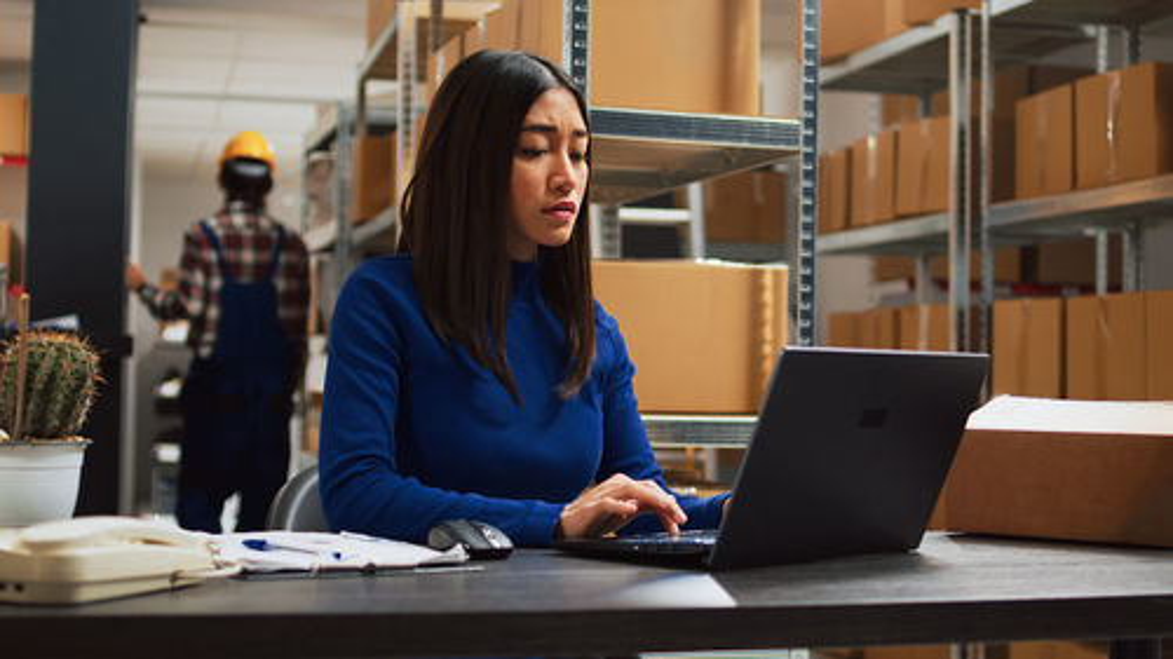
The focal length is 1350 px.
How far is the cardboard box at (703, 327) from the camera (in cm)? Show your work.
Opposite edges: (597, 297), (788, 297)
Real size ≈ 31.8 cm
Size in pixels = 788 - 597 = 191 px
Depth = focal length * real size / size in pixels = 1350 * 31.8 / 191 = 224.8 cm
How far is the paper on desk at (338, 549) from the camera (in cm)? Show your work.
Opposite edges: (215, 551), (465, 551)
Real size ≈ 20.2 cm
Size in pixels = 465 - 215 = 250 px
Depth = focal length * real size / size in pixels = 1350 * 20.2 / 250 = 109.1 cm
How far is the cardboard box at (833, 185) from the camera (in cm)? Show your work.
Opposite edges: (835, 149), (832, 232)
Real size ≈ 25.2 cm
Size in pixels = sqrt((835 - 832)^2 + (232 - 149)^2) = 83 px
Depth = focal length * real size / size in pixels = 1350 * 25.2 / 83 = 409.9 cm
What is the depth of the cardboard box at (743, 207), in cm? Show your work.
Opposite edges: (704, 207), (785, 207)
Real size ≈ 30.2 cm
Size in pixels = 785 - 704 = 81 px
Depth = focal length * real size / size in pixels = 1350 * 30.2 / 81 = 503.3 cm
